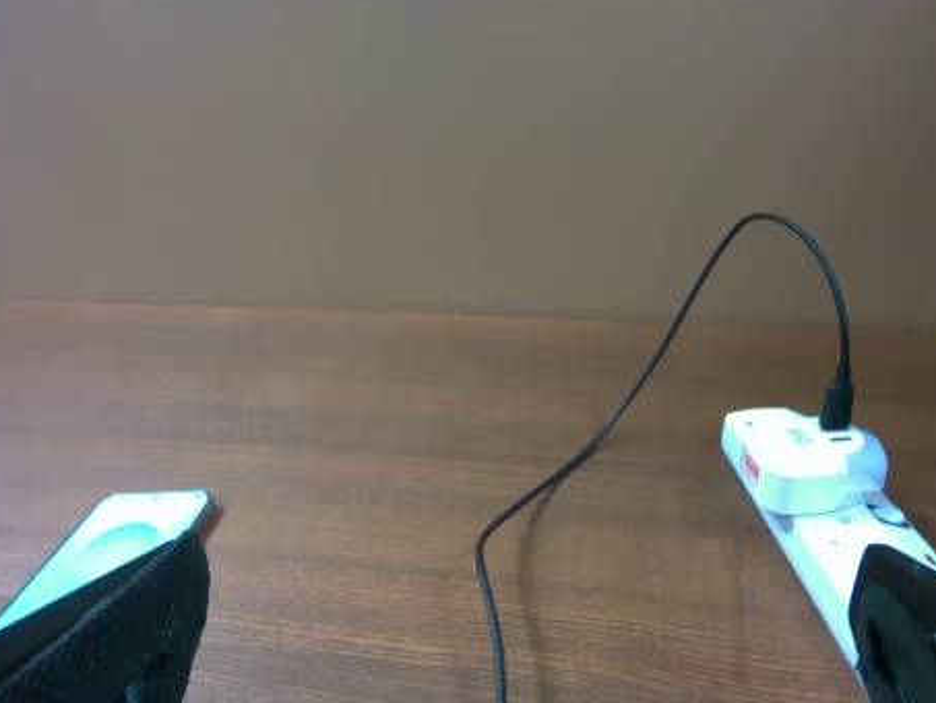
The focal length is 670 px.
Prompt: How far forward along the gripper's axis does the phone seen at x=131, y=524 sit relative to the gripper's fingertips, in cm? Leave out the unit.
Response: 21.3

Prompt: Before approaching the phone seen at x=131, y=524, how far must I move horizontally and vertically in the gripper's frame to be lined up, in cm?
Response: left 22.0, down 17.7

